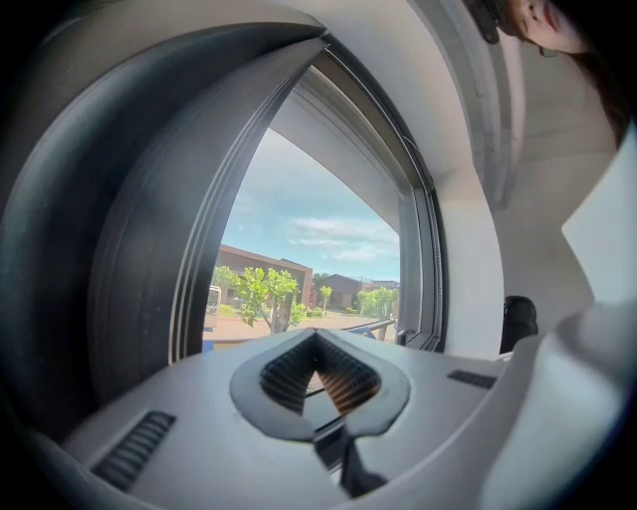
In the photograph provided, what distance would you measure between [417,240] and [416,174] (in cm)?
32.5

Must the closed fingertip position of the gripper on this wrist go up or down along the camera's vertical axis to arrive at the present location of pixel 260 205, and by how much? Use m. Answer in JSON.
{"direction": "up", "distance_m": 0.164}

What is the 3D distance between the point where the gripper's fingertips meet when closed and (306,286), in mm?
278

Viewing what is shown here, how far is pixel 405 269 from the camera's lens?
2.189 feet

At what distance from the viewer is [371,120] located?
0.419 m

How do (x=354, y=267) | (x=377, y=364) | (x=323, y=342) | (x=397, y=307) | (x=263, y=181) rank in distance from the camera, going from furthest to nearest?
1. (x=397, y=307)
2. (x=354, y=267)
3. (x=263, y=181)
4. (x=323, y=342)
5. (x=377, y=364)

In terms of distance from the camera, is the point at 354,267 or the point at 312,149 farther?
the point at 354,267

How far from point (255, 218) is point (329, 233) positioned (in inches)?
8.51

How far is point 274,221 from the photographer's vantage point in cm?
33.6

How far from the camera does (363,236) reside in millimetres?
530

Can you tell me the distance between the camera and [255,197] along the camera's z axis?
1.008 ft

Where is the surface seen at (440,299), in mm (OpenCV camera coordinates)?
(543, 190, 519)

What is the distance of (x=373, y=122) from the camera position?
0.423m

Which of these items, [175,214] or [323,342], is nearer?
[323,342]

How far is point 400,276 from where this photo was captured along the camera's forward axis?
0.678 meters

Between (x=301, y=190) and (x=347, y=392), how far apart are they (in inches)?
15.79

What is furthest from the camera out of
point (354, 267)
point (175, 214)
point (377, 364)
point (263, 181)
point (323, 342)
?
point (354, 267)

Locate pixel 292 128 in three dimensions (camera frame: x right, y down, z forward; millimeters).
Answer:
(-61, -354, 346)

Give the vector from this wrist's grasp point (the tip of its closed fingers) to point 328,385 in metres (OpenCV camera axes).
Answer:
(0.003, 0.038, -0.025)

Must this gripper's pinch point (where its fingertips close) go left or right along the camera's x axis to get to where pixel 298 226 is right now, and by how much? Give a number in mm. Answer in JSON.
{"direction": "left", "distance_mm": 48}

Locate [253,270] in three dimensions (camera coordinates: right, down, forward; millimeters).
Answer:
(-129, 33, 307)

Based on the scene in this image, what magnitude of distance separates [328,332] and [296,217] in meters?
0.314

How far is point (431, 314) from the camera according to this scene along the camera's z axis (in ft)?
1.726

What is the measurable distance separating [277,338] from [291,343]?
0.012m

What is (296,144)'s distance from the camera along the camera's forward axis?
0.361 metres

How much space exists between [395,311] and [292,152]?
769mm
